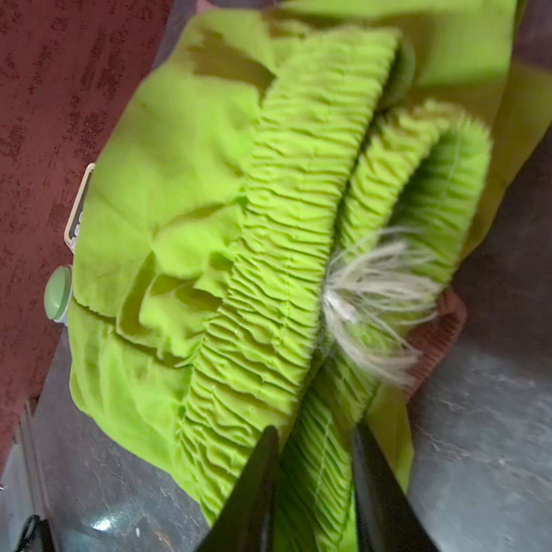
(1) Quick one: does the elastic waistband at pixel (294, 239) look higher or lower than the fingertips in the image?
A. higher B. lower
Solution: A
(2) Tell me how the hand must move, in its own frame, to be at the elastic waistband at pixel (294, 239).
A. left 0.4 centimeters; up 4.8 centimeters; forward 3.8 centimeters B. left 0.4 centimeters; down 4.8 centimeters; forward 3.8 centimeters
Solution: A
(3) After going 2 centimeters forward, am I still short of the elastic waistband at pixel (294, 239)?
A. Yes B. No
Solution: A
